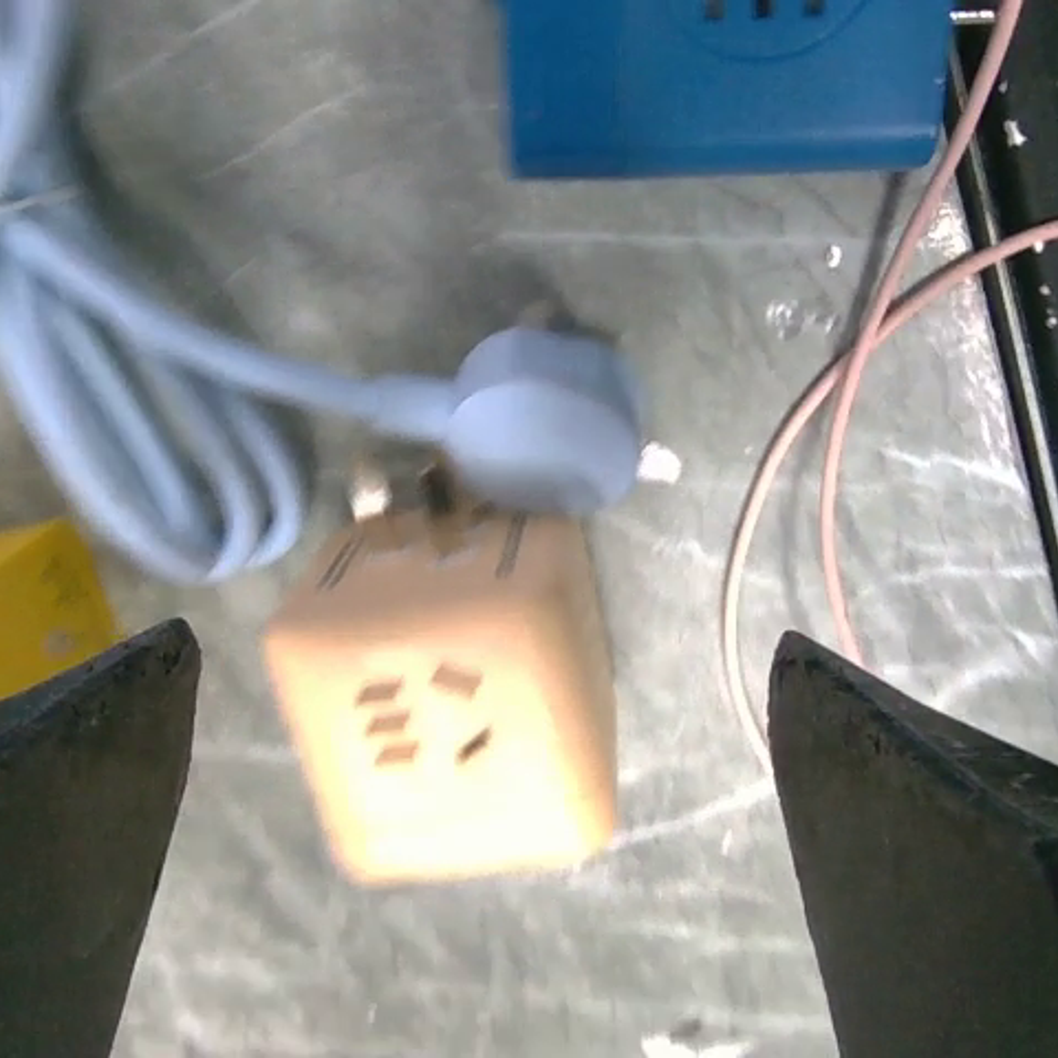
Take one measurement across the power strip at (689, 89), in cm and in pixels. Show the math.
Real size ≈ 5.8 cm
Endpoints: (510, 89), (942, 89)
Apparent size = 942 - 510 = 432 px
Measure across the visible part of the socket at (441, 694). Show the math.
Real size ≈ 7.1 cm
Endpoints: (420, 512), (462, 877)
Apparent size = sqrt((462 - 420)^2 + (877 - 512)^2) = 367 px
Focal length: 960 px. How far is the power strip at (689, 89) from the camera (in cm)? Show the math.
Distance = focal length * real size / apparent size = 960 * 5.8 / 432 = 12.9 cm
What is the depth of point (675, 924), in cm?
25.5
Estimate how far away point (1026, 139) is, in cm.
17.7
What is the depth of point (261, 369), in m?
0.191
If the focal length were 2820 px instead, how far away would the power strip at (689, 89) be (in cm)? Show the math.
Distance = focal length * real size / apparent size = 2820 * 5.8 / 432 = 37.9 cm
